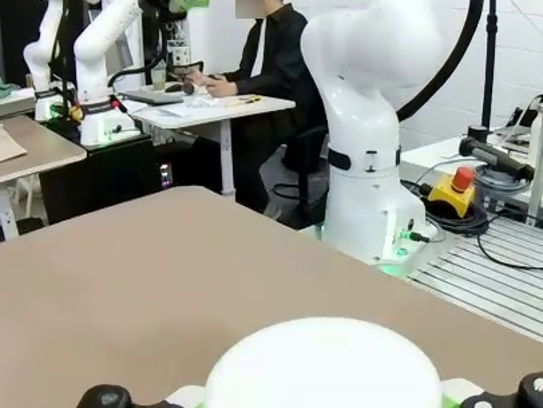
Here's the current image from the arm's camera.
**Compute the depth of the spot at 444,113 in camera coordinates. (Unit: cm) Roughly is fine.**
281 cm

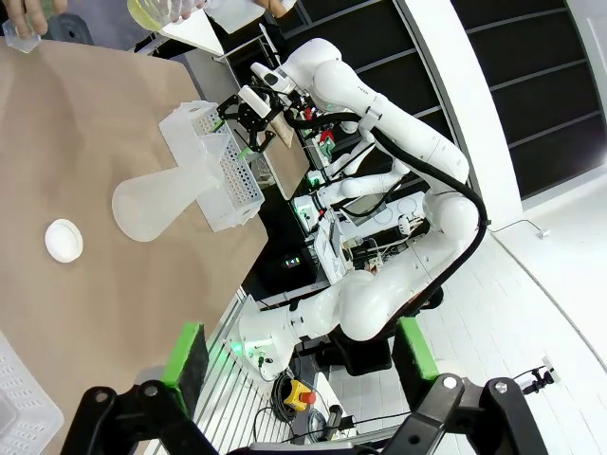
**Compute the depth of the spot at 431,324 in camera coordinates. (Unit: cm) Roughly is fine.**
351 cm

